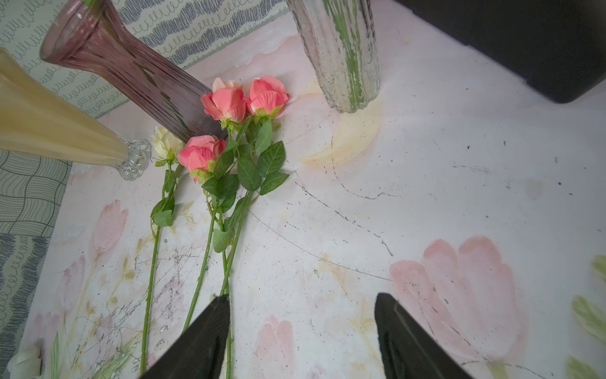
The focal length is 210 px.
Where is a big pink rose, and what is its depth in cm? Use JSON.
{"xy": [266, 100], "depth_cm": 32.8}
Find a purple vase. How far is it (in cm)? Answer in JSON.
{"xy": [89, 42], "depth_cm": 21.5}
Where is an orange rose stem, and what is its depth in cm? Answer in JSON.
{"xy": [213, 213], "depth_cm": 32.8}
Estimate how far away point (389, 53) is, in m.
0.308
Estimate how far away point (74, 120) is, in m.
0.361
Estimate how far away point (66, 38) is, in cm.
20.5
